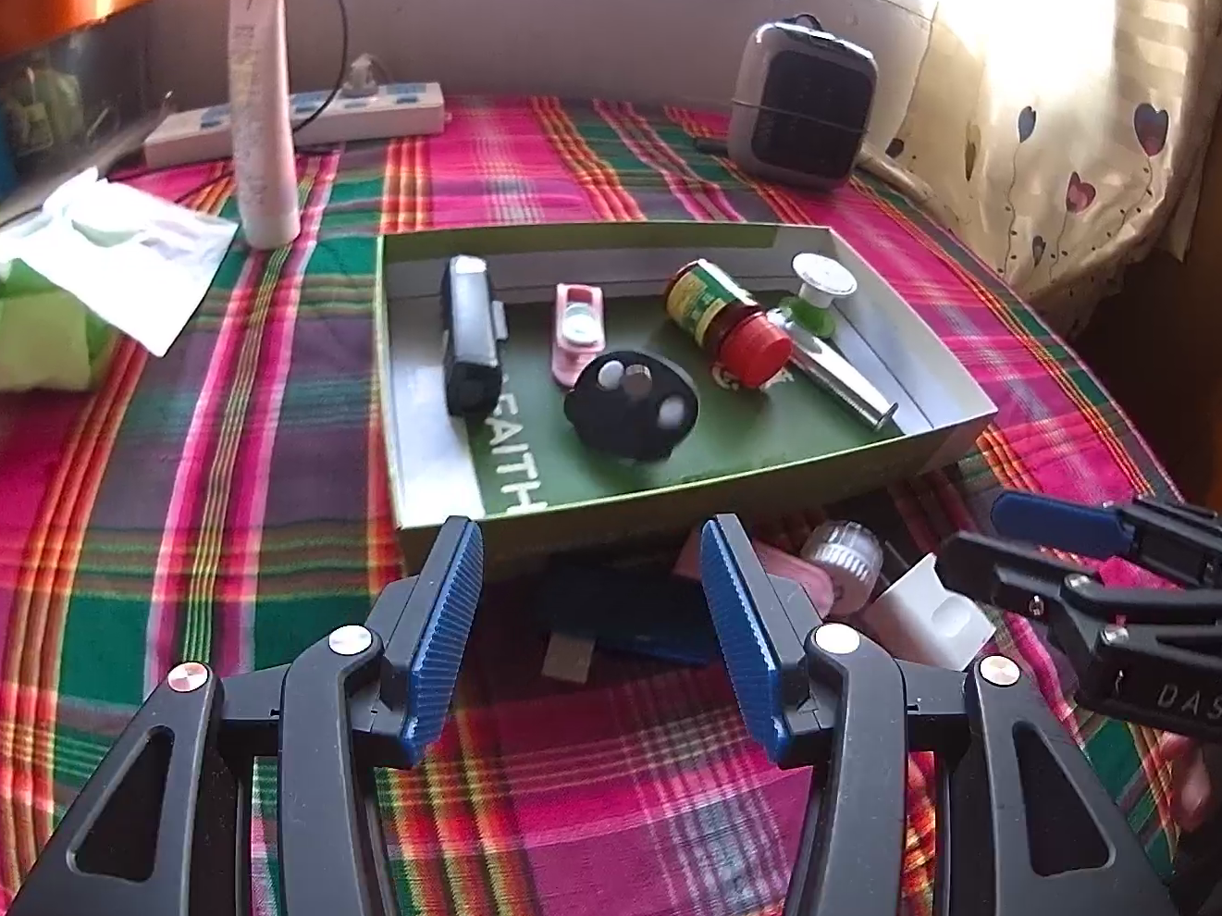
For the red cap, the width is 2.8 centimeters.
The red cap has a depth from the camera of 22.0 centimeters.
